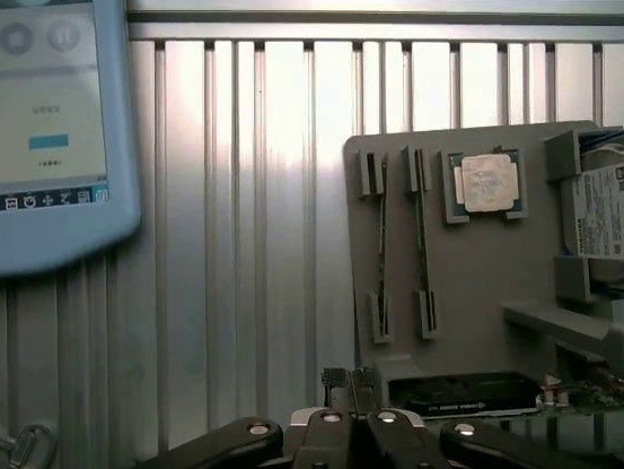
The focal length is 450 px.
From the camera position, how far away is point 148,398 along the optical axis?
0.35 meters

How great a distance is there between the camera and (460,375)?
32.3 cm

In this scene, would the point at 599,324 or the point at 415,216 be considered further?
the point at 415,216

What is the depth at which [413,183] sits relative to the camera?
32.8 cm

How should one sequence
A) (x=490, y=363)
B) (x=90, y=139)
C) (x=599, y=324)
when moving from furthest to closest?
(x=490, y=363), (x=90, y=139), (x=599, y=324)

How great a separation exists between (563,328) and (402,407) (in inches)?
4.42

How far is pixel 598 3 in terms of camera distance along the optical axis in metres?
0.36

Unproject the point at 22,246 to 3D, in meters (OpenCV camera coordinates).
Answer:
(-0.209, 0.009, 0.320)

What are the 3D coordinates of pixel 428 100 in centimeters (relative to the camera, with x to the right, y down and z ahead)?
(9.5, -10.9, 36.1)

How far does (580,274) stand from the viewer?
32.0 centimetres

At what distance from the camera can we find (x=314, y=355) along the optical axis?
1.164 ft

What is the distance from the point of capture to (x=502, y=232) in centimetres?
35.0

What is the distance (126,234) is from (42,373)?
14.0cm

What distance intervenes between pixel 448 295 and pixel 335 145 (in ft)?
0.49

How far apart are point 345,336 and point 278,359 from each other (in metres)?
0.06

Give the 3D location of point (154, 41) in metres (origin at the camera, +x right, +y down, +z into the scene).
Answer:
(-0.128, -0.157, 0.362)

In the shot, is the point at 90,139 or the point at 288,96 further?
the point at 288,96

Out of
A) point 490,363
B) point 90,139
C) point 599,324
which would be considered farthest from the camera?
point 490,363

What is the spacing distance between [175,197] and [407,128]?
0.20m

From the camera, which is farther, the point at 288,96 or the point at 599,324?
the point at 288,96

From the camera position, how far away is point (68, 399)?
0.35m

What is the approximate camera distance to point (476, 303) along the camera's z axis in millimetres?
350

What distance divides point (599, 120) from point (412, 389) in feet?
0.89
